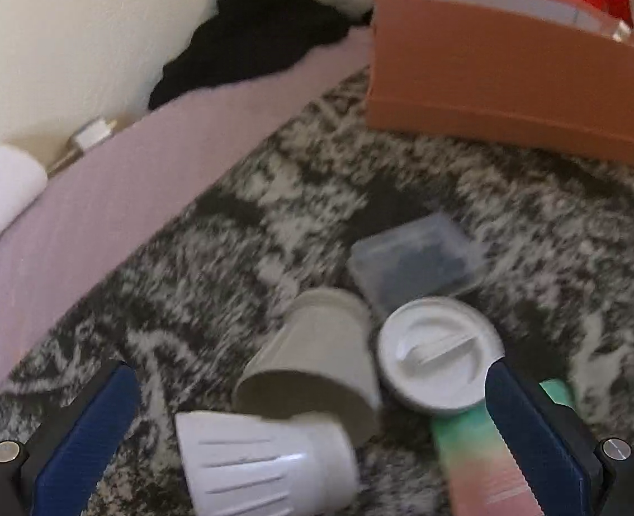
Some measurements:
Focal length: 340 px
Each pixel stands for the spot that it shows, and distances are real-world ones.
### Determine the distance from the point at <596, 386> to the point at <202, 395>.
The actual distance between the point at <596, 386> and the point at <202, 395> is close to 0.218 m.

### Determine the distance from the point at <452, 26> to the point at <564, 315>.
The actual distance between the point at <452, 26> and the point at <564, 315> is close to 0.232 m.

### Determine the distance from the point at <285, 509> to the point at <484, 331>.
The actual distance between the point at <285, 509> and the point at <484, 331> is close to 0.127 m.

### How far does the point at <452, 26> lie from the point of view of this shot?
The camera is separated from the point at <452, 26> by 0.239 m.

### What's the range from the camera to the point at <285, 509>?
The point at <285, 509> appears at a camera distance of 0.103 m.

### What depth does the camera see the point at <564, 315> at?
The distance between the lens and the point at <564, 315> is 0.190 m.

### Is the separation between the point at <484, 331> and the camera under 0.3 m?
yes

